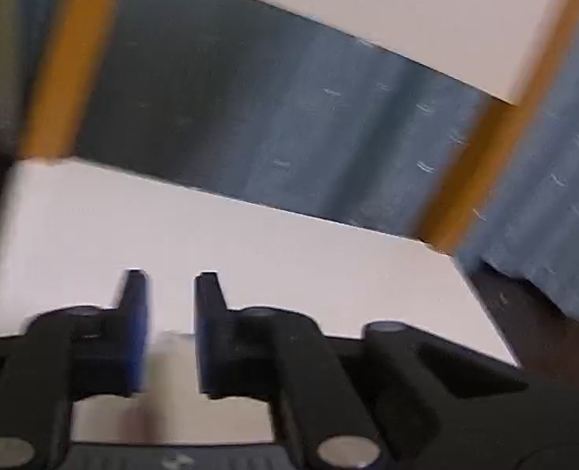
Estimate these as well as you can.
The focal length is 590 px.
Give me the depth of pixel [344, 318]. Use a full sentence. In camera coordinates, pixel [344, 318] has a depth of 375 millimetres.
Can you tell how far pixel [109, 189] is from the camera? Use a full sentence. Along the camera's viewing axis, pixel [109, 189] is 358 millimetres out.
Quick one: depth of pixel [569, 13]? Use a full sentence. Pixel [569, 13] has a depth from the camera of 415 millimetres.
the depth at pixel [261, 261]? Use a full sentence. Pixel [261, 261] appears at a camera distance of 379 millimetres.
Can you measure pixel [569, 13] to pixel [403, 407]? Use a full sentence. A straight line from pixel [569, 13] to pixel [403, 407] would be 444 millimetres long.
